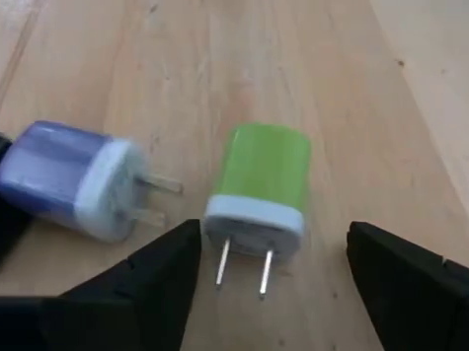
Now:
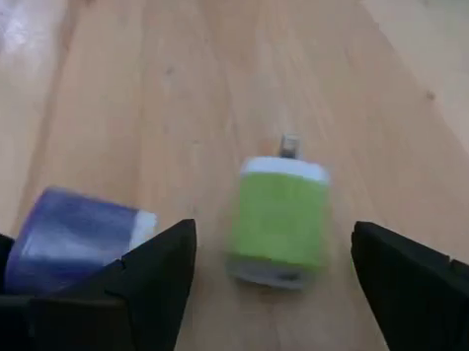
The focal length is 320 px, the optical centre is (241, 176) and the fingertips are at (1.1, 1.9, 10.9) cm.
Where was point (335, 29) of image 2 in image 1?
out of view
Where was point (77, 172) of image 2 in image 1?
[47, 92]
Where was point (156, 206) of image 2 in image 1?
[121, 130]
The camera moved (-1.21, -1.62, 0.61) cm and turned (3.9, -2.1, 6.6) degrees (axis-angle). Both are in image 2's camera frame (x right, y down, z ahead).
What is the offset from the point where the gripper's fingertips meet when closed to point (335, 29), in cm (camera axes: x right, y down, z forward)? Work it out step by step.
Same point in image 1: out of view, so can't triangulate
Estimated depth ~ 18.5 cm
Right of the camera = (x - centre x) * depth / focal length = (335 - 241) * 18.5 / 320 = 5.4 cm
Down from the camera = (y - centre y) * depth / focal length = (29 - 176) * 18.5 / 320 = -8.5 cm
From the fingertips = (right, down, depth) - fingertips = (5.4, -8.5, 18.5) - (1.1, 1.9, 10.9) = (4.3, -10.4, 7.6) cm
Between the fingers? no
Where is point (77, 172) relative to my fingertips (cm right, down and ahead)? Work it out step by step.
Same point in image 1: (47, 92)
Lens distortion: small
With the camera's turn undone = (47, 92) rotated by (-3.9, 2.1, -6.6) degrees = (58, 138)
Parallax in y = 138 - 172 = -34 px
Pixels from centre = 138 - 176 = -38 px
Depth = (focal length * move down - pixels from centre * move ahead) / parallax = (320 * (-1.62) - (-38) * 0.61) / (-34) = (-518.4 - (-23.18)) / (-34) = -495.22 / (-34) = 14.6 cm
Right of the camera = (x - centre x) * depth / focal length = (77 - 241) * 14.6 / 320 = -7.5 cm
Down from the camera = (y - centre y) * depth / focal length = (172 - 176) * 14.6 / 320 = -0.2 cm
From the fingertips = (right, down, depth) - fingertips = (-7.5, -0.2, 14.6) - (1.1, 1.9, 10.9) = (-8.6, -2.1, 3.7) cm
Between the fingers? no
